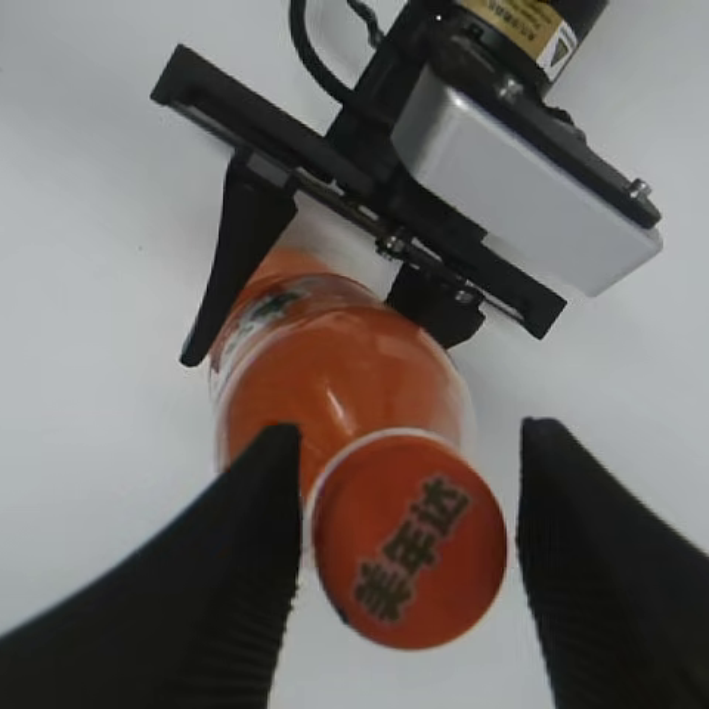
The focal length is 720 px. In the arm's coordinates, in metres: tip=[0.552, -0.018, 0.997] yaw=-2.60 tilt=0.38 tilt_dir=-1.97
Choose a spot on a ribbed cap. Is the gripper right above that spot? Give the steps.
Ribbed cap: pixel (408, 557)
Where the gripper would land: (415, 481)
Offset right in the image ~ -0.007 m
Offset up in the image ~ -0.004 m
Image right, in the arm's axes = (cos(yaw), sin(yaw)) = (cos(-2.60), sin(-2.60)) = (-0.857, -0.516)
Image up, in the arm's axes = (-sin(yaw), cos(yaw)) = (0.516, -0.857)
Move = offset right * image right + offset up * image up = -0.007 * (-0.857, -0.516) + (-0.004) * (0.516, -0.857) = (0.004, 0.007) m
New position = tip + move = (0.552, -0.018) + (0.004, 0.007) = (0.556, -0.011) m
Distance to move = sqrt(0.004**2 + 0.007**2) = 0.008 m
Lined up (within 0.02 m)? 0.008 < 0.02, so yes
